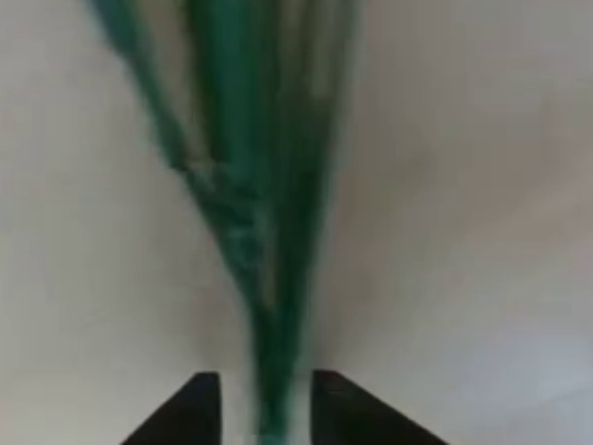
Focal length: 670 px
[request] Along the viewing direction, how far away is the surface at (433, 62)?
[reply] 10.1 cm
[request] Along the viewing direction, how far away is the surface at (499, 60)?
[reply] 10.2 cm
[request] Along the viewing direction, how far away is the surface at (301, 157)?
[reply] 10.2 cm
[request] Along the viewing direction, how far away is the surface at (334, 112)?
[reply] 10.0 cm
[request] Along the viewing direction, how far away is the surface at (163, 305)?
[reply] 10.9 cm
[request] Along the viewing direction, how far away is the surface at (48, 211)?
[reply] 10.4 cm
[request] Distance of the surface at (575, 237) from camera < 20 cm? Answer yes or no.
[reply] yes
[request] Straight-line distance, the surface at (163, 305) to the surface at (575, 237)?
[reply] 6.6 cm
